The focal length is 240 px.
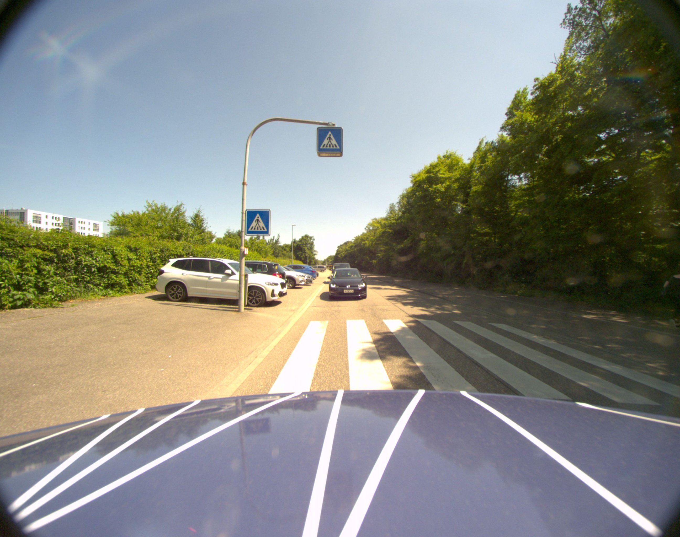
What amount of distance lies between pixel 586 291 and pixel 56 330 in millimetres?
17828

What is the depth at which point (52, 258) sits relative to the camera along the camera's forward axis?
6963 millimetres

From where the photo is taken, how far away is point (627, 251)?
10064 mm

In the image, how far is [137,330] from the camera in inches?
218

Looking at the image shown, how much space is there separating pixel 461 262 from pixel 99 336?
22.9 meters

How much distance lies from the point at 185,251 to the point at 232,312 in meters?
6.95

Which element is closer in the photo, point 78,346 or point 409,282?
point 78,346

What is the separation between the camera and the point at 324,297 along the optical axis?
506 inches

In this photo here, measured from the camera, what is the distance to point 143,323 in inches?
239

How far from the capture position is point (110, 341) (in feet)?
15.5

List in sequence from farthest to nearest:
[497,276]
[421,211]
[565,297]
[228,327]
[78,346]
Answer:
[421,211] → [497,276] → [565,297] → [228,327] → [78,346]

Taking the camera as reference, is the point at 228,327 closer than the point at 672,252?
Yes

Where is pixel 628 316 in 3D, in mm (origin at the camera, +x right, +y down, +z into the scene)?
(9947, 1578, 8262)

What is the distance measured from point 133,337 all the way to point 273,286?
4.08 m

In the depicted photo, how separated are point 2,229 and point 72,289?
6.87 ft

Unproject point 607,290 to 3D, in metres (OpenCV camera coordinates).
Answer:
(11.58, 0.83, 10.40)

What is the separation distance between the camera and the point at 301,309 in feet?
30.4

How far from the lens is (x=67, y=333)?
502cm

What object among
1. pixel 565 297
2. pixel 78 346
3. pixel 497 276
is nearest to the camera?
pixel 78 346

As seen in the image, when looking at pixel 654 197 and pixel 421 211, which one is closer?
pixel 654 197

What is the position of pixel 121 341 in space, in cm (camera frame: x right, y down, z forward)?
(-438, 141, 476)

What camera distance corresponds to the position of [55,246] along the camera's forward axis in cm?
700

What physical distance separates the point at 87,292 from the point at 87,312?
5.85 feet
